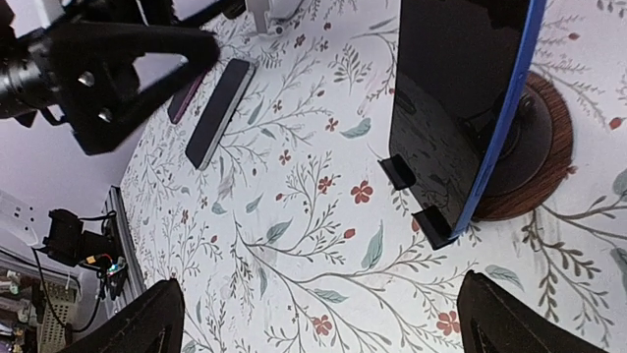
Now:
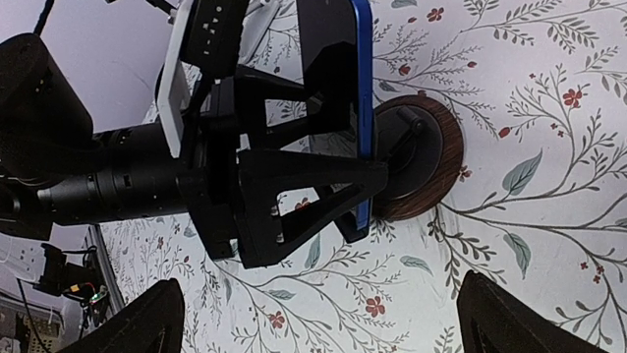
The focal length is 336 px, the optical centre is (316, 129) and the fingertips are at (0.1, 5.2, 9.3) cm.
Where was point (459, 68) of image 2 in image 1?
[559, 39]
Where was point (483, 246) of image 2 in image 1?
[586, 261]
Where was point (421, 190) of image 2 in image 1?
[526, 186]
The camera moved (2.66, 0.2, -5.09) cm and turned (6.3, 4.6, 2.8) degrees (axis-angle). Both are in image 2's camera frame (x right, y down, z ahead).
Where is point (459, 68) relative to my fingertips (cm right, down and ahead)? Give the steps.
Same point in image 1: (559, 39)
Lens distortion: too large to triangulate
Estimated depth ≈ 23.1 cm
Right of the camera ≈ 10.6 cm
Down from the camera ≈ -4.5 cm
Offset = (right, down, depth) - fingertips = (10.6, -4.5, 23.1) - (0.1, 5.2, 9.3) = (10.5, -9.7, 13.8) cm
Would the fingertips close on that exact spot? no
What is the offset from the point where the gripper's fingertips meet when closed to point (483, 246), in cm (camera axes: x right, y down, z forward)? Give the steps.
Same point in image 1: (586, 261)
Lens distortion: too large to triangulate
Estimated depth ≈ 16.9 cm
Right of the camera ≈ 9.6 cm
Down from the camera ≈ 6.8 cm
Offset = (right, down, depth) - fingertips = (9.6, 6.8, 16.9) - (0.1, 5.2, 9.3) = (9.5, 1.6, 7.6) cm
Would the fingertips close on that exact spot? no
